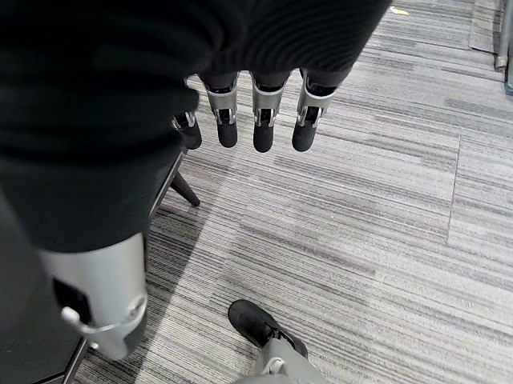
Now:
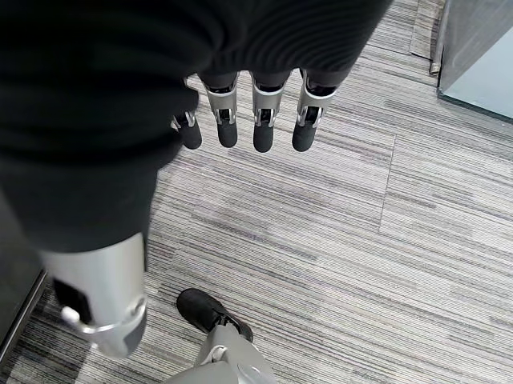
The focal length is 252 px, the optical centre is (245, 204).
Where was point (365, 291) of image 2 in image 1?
[434, 310]
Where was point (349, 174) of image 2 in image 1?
[409, 181]
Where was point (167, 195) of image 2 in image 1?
[216, 205]
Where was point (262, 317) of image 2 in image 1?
[317, 333]
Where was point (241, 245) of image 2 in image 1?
[291, 256]
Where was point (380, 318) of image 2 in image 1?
[452, 341]
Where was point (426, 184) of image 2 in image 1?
[499, 190]
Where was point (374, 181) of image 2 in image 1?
[438, 187]
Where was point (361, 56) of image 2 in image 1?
[412, 55]
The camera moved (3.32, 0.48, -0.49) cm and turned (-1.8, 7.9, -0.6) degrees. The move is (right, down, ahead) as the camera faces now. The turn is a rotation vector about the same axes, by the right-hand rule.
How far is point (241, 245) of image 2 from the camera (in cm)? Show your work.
In image 1: (291, 256)
Lens distortion: small
Without the rotation = (291, 256) rotated by (1.8, -7.9, 0.6) degrees = (255, 247)
Shift in x = 255 - 241 = 14 px
Pixels from centre = 255 - 245 = 10 px
Depth = (focal length · move right - pixels from centre · move ahead) / shift = (252 · 3.32 - 10 · (-0.49)) / 14 = (836.64 - (-4.9)) / 14 = 841.54 / 14 = 60.1 cm
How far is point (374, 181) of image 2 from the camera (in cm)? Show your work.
In image 1: (438, 187)
Lens distortion: small
Without the rotation = (438, 187) rotated by (1.8, -7.9, 0.6) degrees = (388, 183)
Shift in x = 388 - 374 = 14 px
Pixels from centre = 388 - 245 = 143 px
Depth = (focal length · move right - pixels from centre · move ahead) / shift = (252 · 3.32 - 143 · (-0.49)) / 14 = (836.64 - (-70.07)) / 14 = 906.71 / 14 = 64.8 cm
